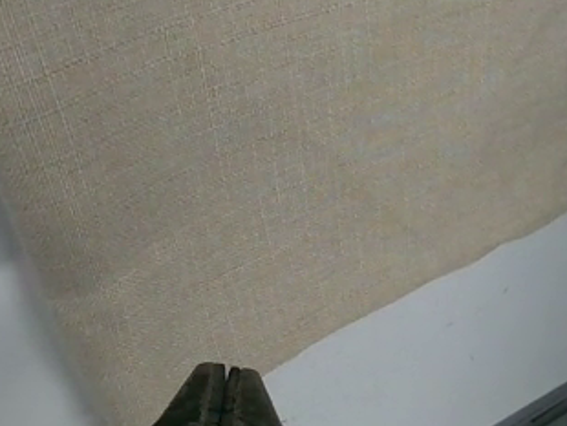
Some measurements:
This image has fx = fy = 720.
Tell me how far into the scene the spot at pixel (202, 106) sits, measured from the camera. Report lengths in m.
0.18 m.
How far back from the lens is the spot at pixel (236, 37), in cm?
18 cm.
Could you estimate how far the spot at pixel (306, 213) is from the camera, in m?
0.22 m.
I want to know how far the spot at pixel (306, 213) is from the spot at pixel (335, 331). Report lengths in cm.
5 cm.
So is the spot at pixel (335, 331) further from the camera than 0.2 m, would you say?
Yes.
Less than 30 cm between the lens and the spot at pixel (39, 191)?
Yes.
